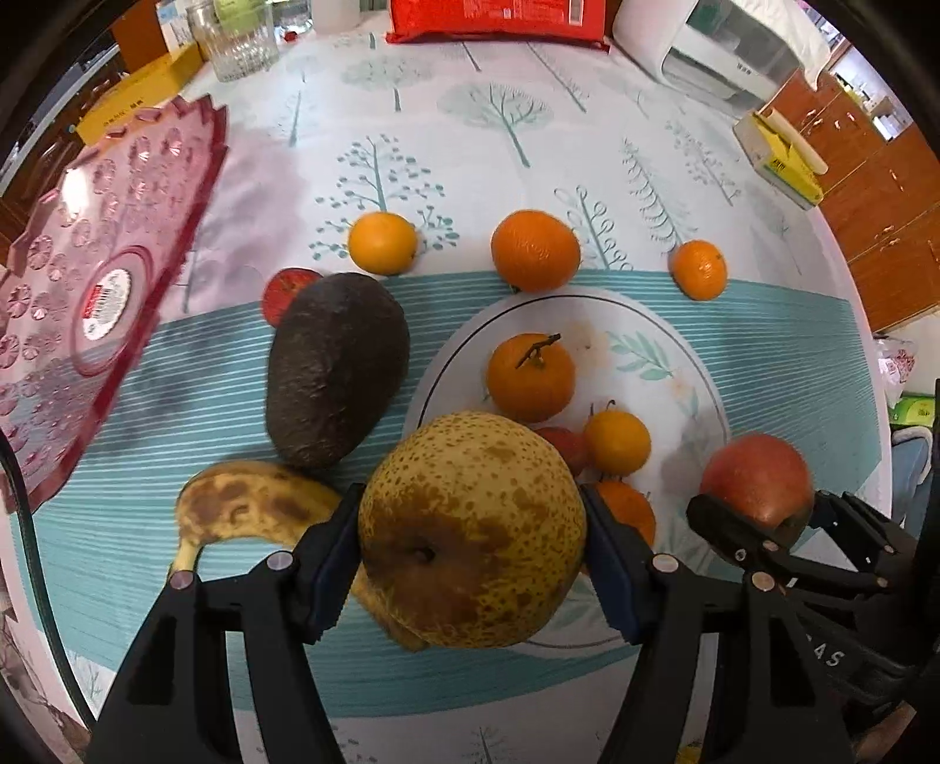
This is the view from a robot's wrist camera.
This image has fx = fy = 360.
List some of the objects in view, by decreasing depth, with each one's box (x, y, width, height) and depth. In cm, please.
- white plate: [404, 287, 326, 370]; 19.2 cm
- red tomato: [534, 427, 55, 50]; 15.3 cm
- red tomato: [261, 268, 61, 59]; 14.3 cm
- dark avocado: [266, 273, 143, 197]; 11.9 cm
- brown spotted banana: [169, 461, 258, 190]; 11.7 cm

